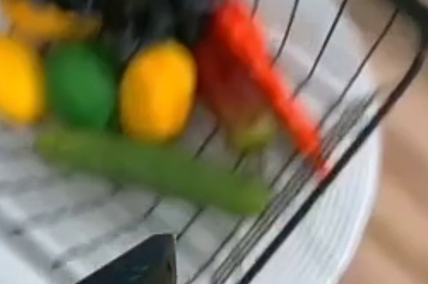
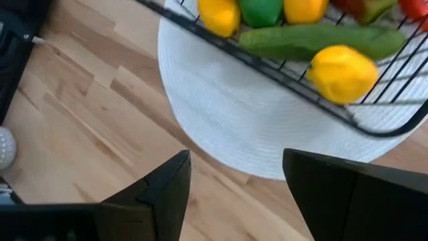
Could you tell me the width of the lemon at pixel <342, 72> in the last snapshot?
Close to 5.9 cm.

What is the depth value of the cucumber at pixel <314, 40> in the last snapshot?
I'd say 23.1 cm.

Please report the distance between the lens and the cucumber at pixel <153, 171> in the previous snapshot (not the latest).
I'd say 37.2 cm.

